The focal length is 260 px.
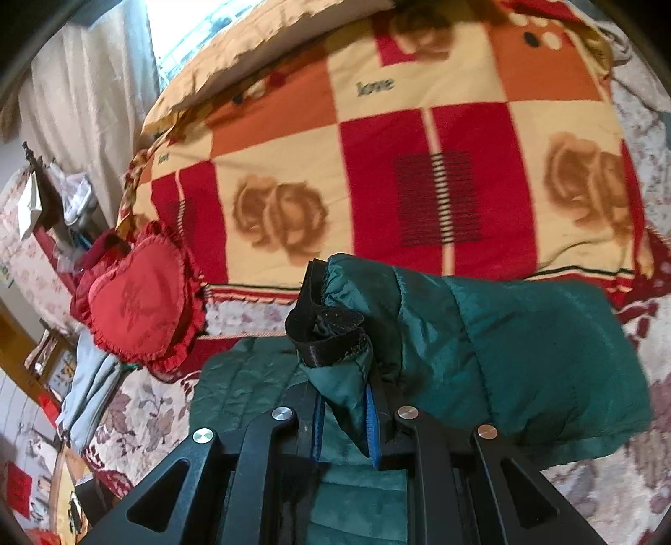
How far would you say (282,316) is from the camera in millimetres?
482

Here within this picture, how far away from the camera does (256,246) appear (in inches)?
18.00

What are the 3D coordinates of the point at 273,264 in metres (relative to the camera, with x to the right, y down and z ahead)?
(-0.116, -0.059, 0.450)

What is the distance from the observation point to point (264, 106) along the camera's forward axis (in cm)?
33.7

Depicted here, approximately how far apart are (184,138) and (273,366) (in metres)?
0.501

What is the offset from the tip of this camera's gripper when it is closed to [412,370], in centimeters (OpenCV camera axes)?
(3.7, 0.1, -0.3)

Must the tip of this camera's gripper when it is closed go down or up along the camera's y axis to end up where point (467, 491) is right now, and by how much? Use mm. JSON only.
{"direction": "down", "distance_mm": 21}

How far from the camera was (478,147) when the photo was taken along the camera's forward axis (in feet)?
0.905

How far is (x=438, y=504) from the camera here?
4.2cm

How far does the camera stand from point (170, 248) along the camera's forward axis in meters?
0.545

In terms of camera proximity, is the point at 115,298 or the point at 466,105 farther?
the point at 115,298

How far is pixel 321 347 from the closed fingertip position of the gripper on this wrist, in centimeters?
4.6

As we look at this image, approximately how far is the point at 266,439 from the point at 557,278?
391 millimetres

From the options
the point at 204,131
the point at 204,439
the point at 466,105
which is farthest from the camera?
the point at 204,131

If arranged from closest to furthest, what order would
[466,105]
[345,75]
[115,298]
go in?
[466,105] → [345,75] → [115,298]

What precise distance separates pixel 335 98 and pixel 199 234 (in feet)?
1.258

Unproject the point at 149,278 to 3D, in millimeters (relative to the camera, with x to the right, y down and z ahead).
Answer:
(-468, -46, 518)

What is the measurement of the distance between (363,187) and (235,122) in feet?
0.891

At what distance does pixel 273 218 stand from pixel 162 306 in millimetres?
362

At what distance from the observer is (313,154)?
1.182 feet

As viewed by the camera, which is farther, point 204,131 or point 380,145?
point 204,131

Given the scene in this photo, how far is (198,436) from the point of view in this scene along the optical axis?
0.062 m

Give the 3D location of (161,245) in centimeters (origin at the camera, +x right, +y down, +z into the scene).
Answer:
(-45.0, -13.3, 53.9)

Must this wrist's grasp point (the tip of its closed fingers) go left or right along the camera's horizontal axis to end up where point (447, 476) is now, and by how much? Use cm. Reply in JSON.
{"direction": "right", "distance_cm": 2.6}

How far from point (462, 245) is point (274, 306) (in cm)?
34.2

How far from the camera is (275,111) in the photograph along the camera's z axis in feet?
1.111

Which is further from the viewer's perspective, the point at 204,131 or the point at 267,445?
the point at 204,131
